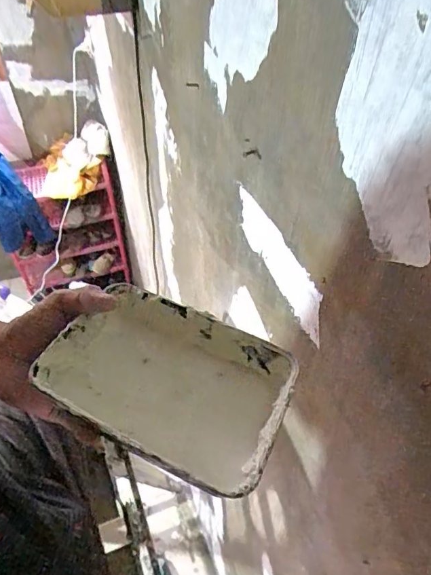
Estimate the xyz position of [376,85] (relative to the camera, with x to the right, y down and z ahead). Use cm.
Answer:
(9.7, -12.2, 27.5)

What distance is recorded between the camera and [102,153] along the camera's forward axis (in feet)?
7.435

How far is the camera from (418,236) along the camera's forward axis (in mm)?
275

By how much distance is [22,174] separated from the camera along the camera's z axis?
2382 mm

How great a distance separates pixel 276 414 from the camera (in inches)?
12.37

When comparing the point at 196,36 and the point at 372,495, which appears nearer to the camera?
the point at 372,495

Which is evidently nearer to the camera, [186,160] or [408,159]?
[408,159]

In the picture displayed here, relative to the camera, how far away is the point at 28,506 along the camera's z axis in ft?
1.427

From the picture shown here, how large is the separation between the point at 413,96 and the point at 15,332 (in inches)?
12.72

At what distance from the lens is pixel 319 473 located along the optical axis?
0.546 meters

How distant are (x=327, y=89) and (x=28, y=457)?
43.5 cm

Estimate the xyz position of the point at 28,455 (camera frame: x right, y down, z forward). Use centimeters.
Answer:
(-18.8, 16.9, 46.4)

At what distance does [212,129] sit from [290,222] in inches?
9.09

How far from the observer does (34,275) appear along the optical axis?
2.529 meters

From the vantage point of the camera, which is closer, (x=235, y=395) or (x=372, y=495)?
(x=235, y=395)

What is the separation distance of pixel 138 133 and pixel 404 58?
1.004m

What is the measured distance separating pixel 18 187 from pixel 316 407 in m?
2.054

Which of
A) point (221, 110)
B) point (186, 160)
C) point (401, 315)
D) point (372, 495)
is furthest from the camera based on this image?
point (186, 160)

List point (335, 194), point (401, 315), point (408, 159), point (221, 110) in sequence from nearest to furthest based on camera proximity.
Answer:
1. point (408, 159)
2. point (401, 315)
3. point (335, 194)
4. point (221, 110)

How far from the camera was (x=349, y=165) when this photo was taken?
323 millimetres

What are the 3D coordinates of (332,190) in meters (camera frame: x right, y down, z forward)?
(0.091, -0.076, 0.356)

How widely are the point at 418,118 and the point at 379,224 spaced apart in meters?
0.077

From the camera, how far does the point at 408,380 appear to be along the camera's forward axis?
321mm
